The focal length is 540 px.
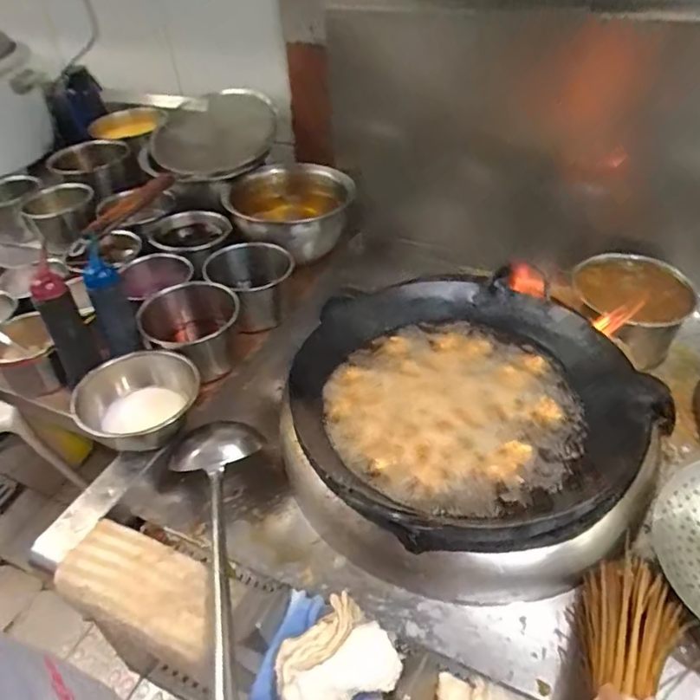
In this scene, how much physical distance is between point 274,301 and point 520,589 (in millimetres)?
622

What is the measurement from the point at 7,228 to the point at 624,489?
1.245m

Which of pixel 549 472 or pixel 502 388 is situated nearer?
pixel 549 472

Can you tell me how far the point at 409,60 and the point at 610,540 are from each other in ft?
2.874

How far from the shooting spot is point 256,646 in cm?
55.9

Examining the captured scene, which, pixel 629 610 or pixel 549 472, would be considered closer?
pixel 629 610

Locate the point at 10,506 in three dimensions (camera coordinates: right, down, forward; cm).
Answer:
(-104.4, 48.1, 167.4)

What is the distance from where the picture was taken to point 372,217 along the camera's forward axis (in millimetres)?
1246

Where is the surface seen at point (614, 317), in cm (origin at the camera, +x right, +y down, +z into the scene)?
(37.2, -4.6, 76.4)

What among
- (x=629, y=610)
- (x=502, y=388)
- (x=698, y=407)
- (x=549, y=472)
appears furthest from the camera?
(x=698, y=407)

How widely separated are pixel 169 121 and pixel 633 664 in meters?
1.364

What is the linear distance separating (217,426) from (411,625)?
1.205ft

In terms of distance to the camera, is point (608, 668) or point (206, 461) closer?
point (608, 668)

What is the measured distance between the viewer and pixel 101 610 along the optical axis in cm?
62.1

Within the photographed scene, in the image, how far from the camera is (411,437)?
694 mm

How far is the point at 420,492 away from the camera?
0.637m

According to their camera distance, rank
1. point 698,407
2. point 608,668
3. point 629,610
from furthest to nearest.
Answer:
1. point 698,407
2. point 629,610
3. point 608,668

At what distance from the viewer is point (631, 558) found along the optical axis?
0.640 metres

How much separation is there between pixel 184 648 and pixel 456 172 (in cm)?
104.5

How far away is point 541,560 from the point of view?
63.5 cm

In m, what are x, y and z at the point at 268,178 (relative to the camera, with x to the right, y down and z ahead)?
(-0.172, -0.363, 1.153)

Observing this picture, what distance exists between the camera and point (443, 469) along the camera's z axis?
2.180 feet

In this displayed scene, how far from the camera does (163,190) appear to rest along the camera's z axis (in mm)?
1080
